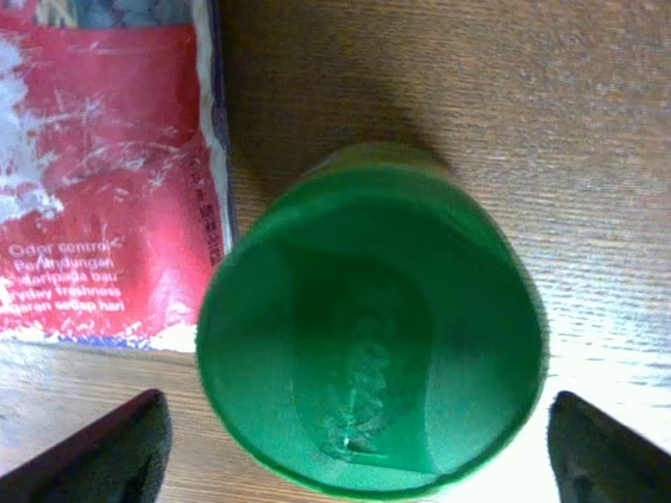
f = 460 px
Prompt: What left-right and up-down translation of the end effector aligns it with the red-pink pack, leaving depth alone? Give it in inches.
Response: left by 2.5, up by 1.8

Prompt: From where the fingers are now, what move reaches the green cap? Give all three directions. Give it in inches.
Response: right by 0.1, up by 0.8, back by 0.3

Prompt: How much farther forward along the tool axis is the red-pink pack than the fingertips? Give it in inches. Leave out the unit.
Response: 1.1

